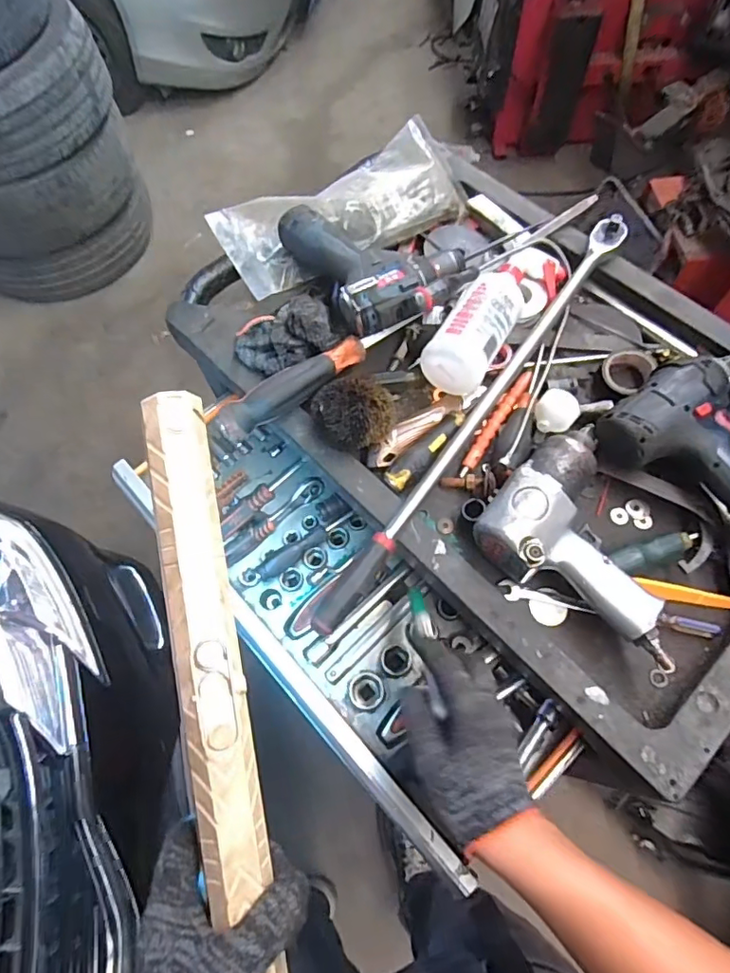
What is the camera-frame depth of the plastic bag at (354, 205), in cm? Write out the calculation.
Opposite edges: (228, 259), (449, 154)
Physical size parallel to the image plane ≈ 31.7 cm
Size in the image = sqrt((449 - 228)^2 + (259 - 154)^2) = 245 px
Focal length ≈ 540 px
Distance from the camera = focal length * physical size / size in the image = 540 * 31.7 / 245 = 69.9 cm
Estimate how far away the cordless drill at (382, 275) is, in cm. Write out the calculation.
Opposite edges: (279, 220), (461, 272)
Physical size parallel to the image plane ≈ 22.3 cm
Size in the image = sqrt((461 - 279)^2 + (272 - 220)^2) = 189 px
Distance from the camera = focal length * physical size / size in the image = 540 * 22.3 / 189 = 63.7 cm
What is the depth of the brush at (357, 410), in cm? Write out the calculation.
Opposite edges: (309, 414), (396, 414)
Physical size parallel to the image plane ≈ 9.3 cm
Size in the image = 396 - 309 = 87 px
Distance from the camera = focal length * physical size / size in the image = 540 * 9.3 / 87 = 57.7 cm
